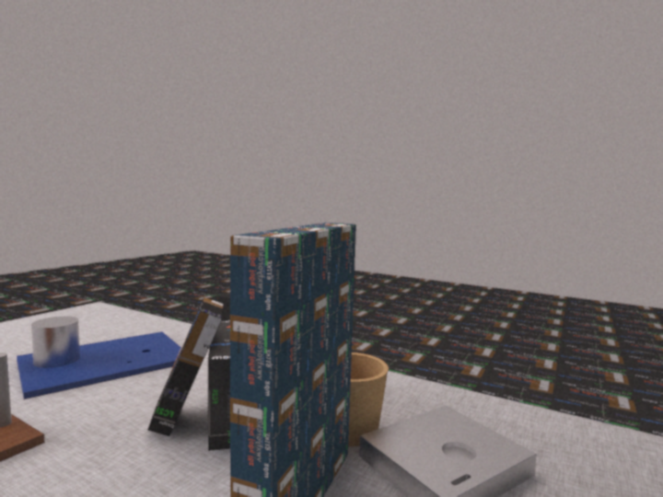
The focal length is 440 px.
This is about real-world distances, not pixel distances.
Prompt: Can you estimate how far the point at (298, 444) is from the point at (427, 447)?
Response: 147 mm

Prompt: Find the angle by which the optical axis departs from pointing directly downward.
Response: 83 deg

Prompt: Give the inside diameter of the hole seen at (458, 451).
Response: 29 mm

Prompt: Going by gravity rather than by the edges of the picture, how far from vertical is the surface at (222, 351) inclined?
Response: 90 deg

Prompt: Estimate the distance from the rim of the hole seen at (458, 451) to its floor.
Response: 5 mm

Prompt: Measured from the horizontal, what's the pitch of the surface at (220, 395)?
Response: 90 deg

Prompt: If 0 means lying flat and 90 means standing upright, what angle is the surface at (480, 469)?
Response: 0 deg

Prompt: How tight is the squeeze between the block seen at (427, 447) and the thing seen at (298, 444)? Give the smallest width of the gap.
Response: 10 mm

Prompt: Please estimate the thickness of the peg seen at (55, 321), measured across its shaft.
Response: 53 mm

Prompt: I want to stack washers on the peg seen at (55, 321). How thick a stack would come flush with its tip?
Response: 53 mm

